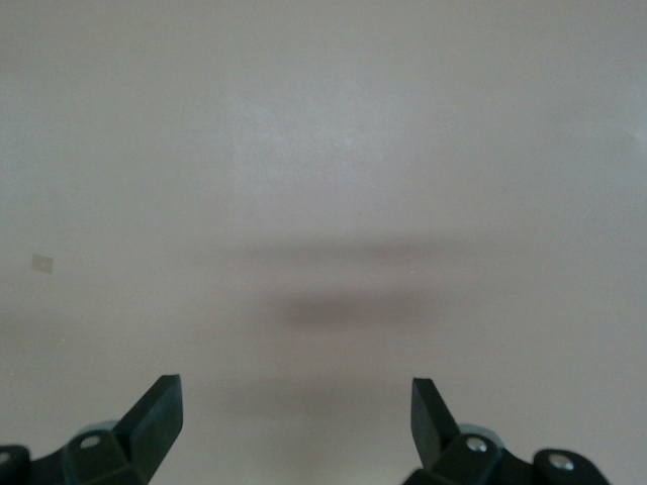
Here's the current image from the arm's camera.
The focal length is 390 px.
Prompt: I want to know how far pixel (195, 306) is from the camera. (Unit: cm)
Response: 56.1

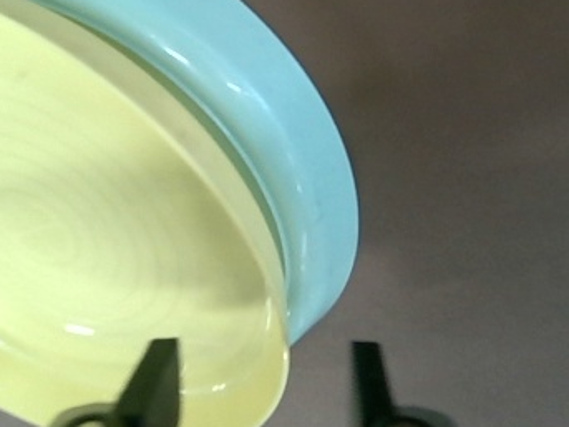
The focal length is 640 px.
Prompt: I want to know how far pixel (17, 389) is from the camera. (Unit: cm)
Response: 22.9

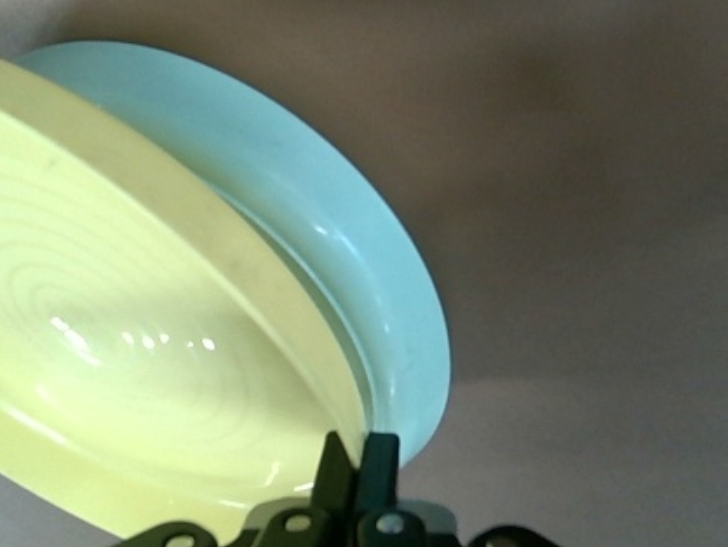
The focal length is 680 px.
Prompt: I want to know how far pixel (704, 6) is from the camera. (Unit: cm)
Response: 12.1

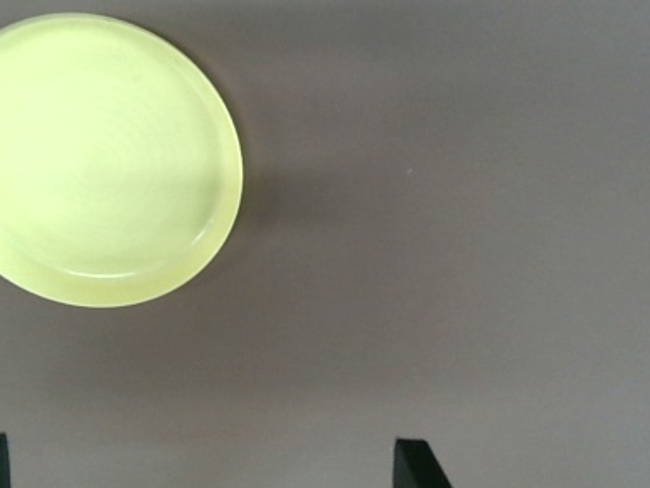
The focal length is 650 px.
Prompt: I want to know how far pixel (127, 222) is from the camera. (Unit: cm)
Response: 40.7

